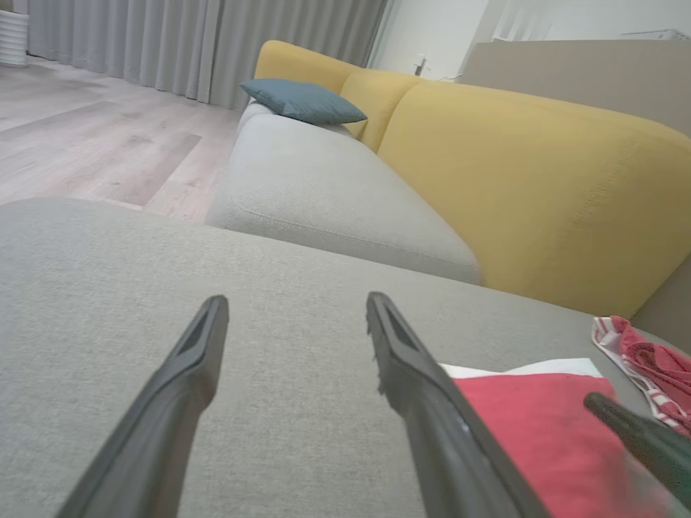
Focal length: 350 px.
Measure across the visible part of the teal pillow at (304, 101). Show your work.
Real size ≈ 65.2 cm
Edges: (240, 84), (366, 118)
Size in pixels = √((366 - 240)² + (118 - 84)²) = 131 px
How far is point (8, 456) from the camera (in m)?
0.168
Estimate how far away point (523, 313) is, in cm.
46.0
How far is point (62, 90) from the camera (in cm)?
231.5
